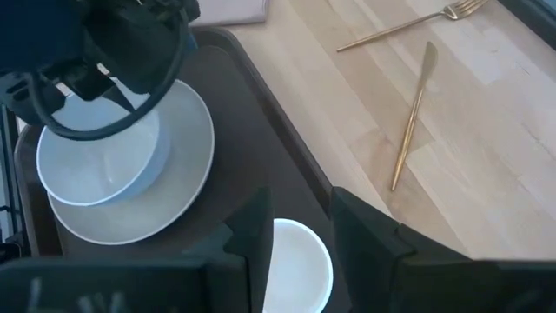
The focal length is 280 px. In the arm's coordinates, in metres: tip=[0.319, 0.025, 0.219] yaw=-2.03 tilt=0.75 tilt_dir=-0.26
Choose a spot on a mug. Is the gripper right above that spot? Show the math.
Mug: pixel (298, 266)
Spot straight below the gripper: (320, 238)
Gap right in the picture ≈ -0.021 m
Gap up in the picture ≈ -0.023 m
Picture right, in the arm's axes = (cos(yaw), sin(yaw)) = (cos(-2.03), sin(-2.03)) = (-0.443, -0.896)
Picture up, in the arm's axes = (-sin(yaw), cos(yaw)) = (0.896, -0.443)
Move = gap right × picture right + gap up × picture up = -0.021 × (-0.443, -0.896) + (-0.023) × (0.896, -0.443) = (-0.011, 0.029) m
Goal = tip + move = (0.319, 0.025) + (-0.011, 0.029) = (0.308, 0.054) m
Distance to move = √((-0.011)² + 0.029²) = 0.031 m
Lined up (within 0.02 m)? 0.031 ≥ 0.02, so no
